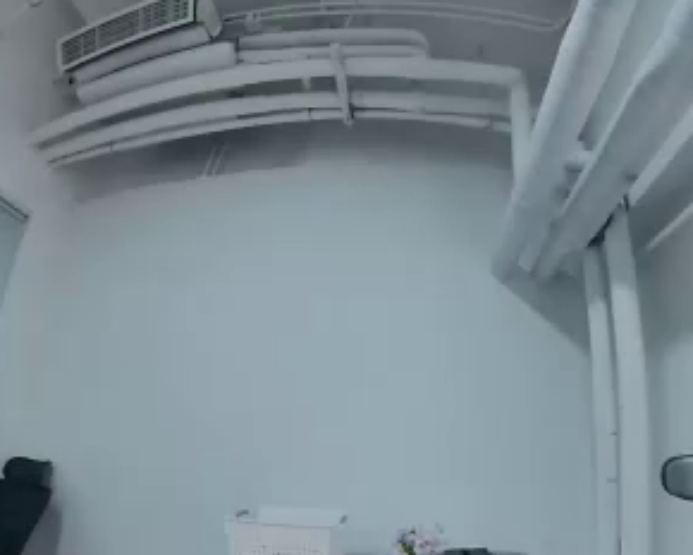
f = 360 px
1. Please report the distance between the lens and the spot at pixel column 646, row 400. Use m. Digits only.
0.77
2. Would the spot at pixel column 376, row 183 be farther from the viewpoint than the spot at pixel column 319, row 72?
yes
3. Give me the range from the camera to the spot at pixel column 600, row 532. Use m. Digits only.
0.80
